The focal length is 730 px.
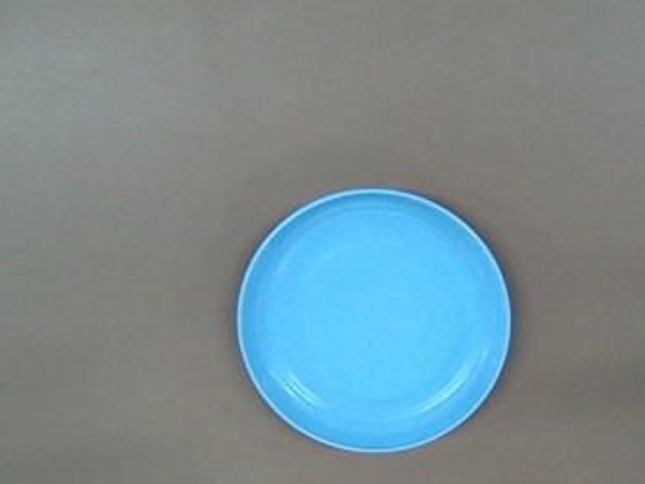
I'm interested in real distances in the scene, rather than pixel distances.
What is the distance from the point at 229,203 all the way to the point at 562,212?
0.24m

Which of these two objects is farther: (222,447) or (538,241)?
(222,447)

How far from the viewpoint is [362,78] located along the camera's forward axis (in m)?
0.53

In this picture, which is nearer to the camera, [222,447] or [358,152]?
[358,152]

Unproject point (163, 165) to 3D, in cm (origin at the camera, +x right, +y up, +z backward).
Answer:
(-11.4, 5.4, -55.4)

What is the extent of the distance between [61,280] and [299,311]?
0.600 ft

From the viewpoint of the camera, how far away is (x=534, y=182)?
0.53 metres

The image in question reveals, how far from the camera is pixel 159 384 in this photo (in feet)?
1.90

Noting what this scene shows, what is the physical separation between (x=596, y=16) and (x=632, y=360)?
0.25m

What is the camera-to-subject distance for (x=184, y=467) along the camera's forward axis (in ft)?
1.92

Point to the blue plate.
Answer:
(373,318)

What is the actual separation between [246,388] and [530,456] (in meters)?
0.23

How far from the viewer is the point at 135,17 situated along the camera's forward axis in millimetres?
542

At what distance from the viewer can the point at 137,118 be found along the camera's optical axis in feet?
1.81

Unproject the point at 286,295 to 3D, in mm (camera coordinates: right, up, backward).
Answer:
(-26, -41, -550)

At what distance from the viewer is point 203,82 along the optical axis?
1.782 ft

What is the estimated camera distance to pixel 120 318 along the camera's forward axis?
1.882 ft
